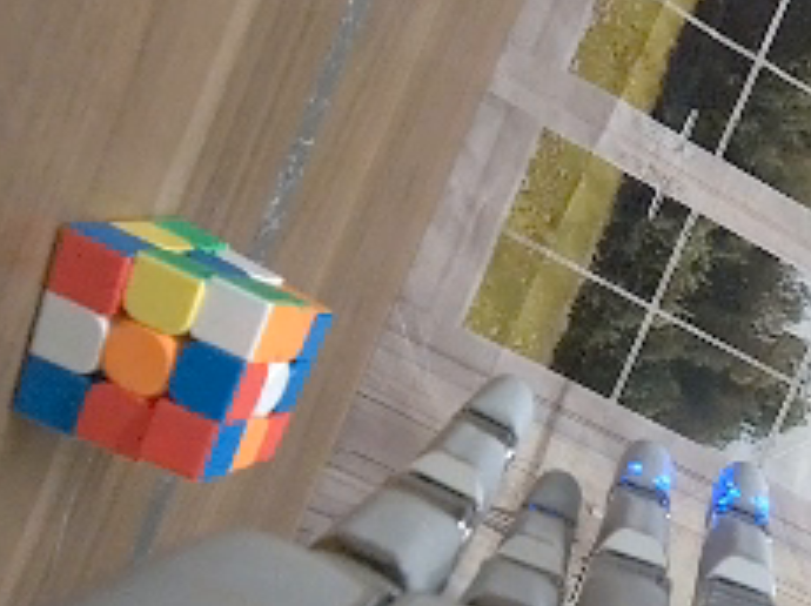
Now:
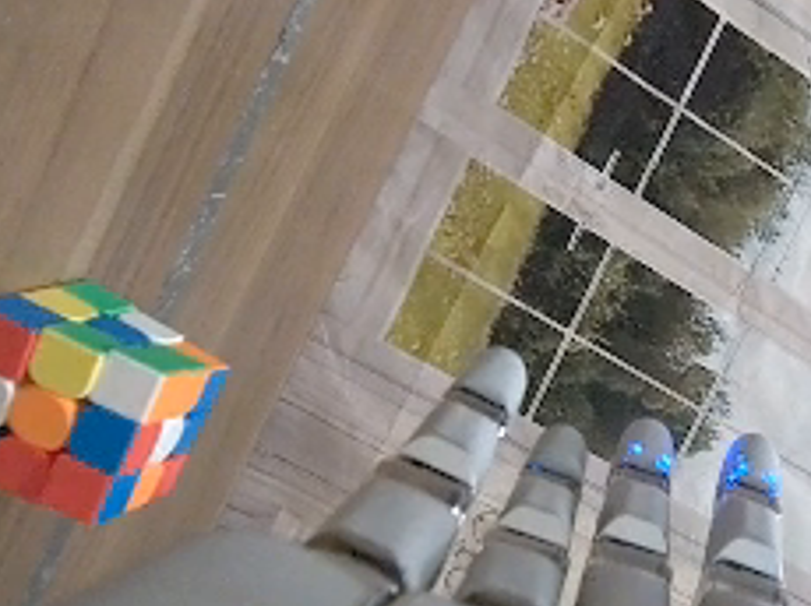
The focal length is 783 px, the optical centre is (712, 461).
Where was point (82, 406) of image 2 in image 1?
[183, 343]
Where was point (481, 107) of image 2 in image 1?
[552, 74]
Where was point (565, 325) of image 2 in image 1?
[648, 300]
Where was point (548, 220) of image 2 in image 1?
[626, 189]
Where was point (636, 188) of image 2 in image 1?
[716, 148]
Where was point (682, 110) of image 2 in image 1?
[761, 62]
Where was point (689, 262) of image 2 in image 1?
[774, 224]
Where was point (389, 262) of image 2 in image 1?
[464, 243]
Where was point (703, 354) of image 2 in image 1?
[793, 321]
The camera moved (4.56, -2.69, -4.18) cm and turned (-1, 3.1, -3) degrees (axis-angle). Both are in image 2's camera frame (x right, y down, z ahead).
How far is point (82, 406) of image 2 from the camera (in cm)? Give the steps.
In image 1: (183, 343)
Lens distortion: small, but non-square pixels can throw off triangulation
Depth by eye ≈ 25.9 cm
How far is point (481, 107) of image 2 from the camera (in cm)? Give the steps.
In image 1: (552, 74)
Lens distortion: small, but non-square pixels can throw off triangulation
Depth by eye ≈ 61.4 cm
